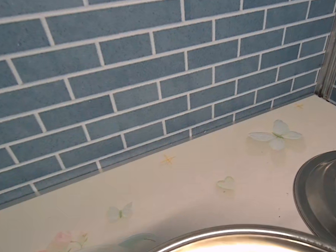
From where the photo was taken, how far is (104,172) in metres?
0.514

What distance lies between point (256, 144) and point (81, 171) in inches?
14.37

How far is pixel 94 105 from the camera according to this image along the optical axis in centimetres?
48.4

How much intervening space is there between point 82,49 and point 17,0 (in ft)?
0.291

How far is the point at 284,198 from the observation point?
0.400 metres

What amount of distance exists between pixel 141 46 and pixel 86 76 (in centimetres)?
10.4

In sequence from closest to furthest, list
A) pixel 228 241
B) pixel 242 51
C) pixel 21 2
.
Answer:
1. pixel 228 241
2. pixel 21 2
3. pixel 242 51

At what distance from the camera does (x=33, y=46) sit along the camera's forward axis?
0.416 m

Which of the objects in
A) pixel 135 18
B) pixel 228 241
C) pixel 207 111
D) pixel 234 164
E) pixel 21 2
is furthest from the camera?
pixel 207 111

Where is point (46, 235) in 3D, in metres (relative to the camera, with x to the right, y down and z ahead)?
(-0.190, 0.166, 0.413)

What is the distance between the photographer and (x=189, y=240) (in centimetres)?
17.5

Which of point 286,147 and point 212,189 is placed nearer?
point 212,189

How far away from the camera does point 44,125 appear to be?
0.469 m

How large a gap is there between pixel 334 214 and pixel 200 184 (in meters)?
0.230

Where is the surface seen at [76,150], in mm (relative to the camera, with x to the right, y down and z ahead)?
(-169, 49, 509)

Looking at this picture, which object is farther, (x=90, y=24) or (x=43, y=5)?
(x=90, y=24)

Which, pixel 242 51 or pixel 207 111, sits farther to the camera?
pixel 207 111

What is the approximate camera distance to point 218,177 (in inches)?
18.18

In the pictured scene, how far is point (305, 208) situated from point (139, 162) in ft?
1.066

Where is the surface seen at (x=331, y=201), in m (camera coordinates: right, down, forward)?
(0.269, 0.115, 0.367)

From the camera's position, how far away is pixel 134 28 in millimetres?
452

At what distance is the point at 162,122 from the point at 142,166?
97mm

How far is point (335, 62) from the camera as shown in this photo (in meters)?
0.627
